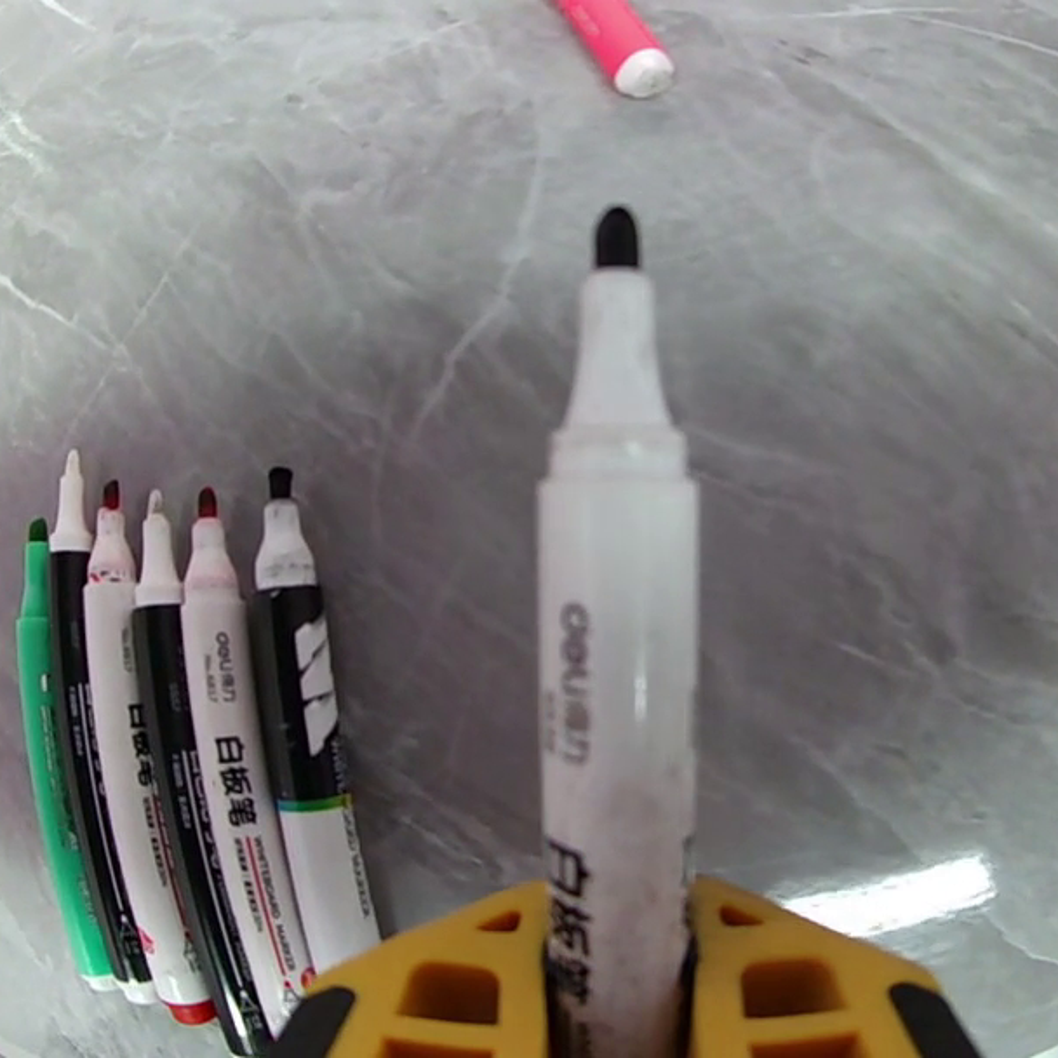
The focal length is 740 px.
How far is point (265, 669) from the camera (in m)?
0.13
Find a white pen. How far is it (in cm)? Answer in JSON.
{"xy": [620, 508], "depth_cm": 6.1}
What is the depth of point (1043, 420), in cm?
14.9
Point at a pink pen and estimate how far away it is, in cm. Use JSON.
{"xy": [625, 49], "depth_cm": 14.6}
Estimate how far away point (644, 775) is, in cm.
6.1
